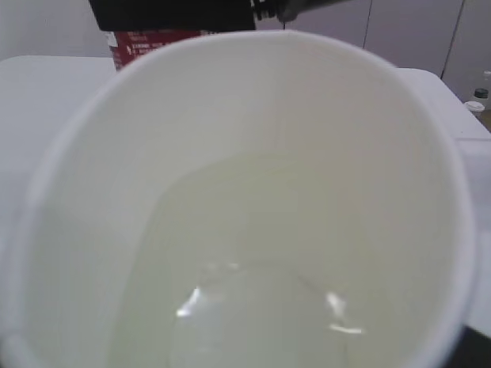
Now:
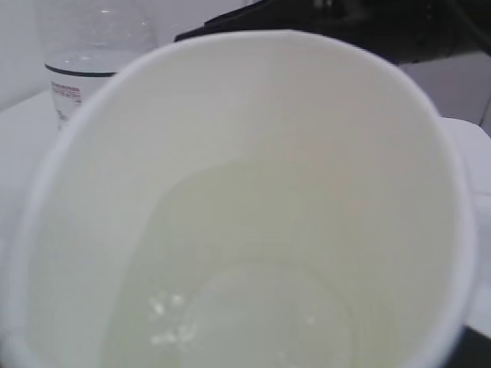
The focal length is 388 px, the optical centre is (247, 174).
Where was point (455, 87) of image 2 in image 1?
[415, 40]
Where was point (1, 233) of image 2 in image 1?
out of view
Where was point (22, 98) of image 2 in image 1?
out of view
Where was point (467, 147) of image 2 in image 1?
[423, 96]
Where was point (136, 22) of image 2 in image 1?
out of view
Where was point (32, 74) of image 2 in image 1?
out of view
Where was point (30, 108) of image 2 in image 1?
out of view
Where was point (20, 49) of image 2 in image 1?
out of view
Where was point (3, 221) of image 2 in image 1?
out of view
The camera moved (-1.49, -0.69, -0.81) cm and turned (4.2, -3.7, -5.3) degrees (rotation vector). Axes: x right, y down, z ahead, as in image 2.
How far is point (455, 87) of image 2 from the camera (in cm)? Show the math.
In image 1: (415, 40)
Lens distortion: small
Without the rotation = (415, 40) rotated by (-4.2, 3.7, 5.3) degrees = (452, 85)
Shift in x = 452 - 455 = -3 px, too small to triangulate
Estimated depth: about 178.3 cm
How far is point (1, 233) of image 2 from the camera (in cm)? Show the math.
In image 1: out of view, so can't triangulate
Estimated depth: about 28.7 cm
